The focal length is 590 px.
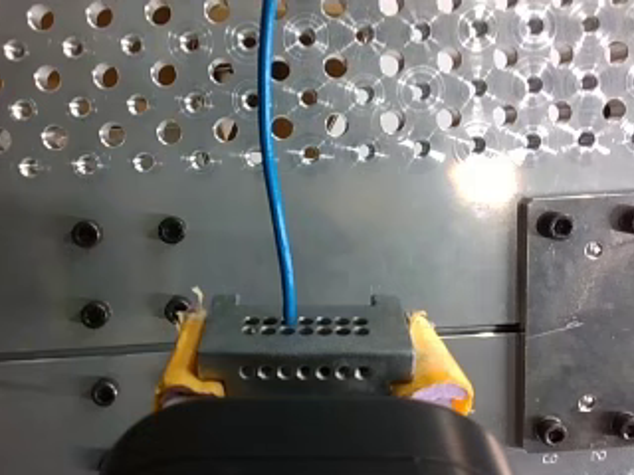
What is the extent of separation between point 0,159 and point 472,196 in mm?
170

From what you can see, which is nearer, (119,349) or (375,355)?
(375,355)

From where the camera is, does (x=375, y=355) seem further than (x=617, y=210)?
No

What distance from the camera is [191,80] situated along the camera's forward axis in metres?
0.209

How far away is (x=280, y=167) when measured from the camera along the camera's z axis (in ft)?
0.710

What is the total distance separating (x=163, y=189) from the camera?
21.5cm

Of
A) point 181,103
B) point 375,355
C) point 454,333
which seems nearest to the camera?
point 375,355

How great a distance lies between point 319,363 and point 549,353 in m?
0.145

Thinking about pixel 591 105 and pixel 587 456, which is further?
pixel 587 456

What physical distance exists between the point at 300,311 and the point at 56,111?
0.131 meters

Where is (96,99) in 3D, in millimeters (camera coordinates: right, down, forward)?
(-77, -48, 208)

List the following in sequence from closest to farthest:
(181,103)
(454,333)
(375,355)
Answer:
1. (375,355)
2. (181,103)
3. (454,333)

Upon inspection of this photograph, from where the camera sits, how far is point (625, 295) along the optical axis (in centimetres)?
22.8

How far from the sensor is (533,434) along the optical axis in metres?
0.236

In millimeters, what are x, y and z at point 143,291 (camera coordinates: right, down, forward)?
(-65, 20, 220)

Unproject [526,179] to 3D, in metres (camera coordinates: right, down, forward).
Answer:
(0.077, -0.021, 0.224)

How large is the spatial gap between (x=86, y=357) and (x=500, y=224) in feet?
0.536

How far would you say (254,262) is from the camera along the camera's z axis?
0.725 ft

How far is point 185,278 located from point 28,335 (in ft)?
0.205

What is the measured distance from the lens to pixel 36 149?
0.209m

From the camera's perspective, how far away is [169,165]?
21.3 cm

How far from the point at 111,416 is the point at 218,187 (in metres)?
0.098

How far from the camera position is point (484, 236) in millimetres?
226
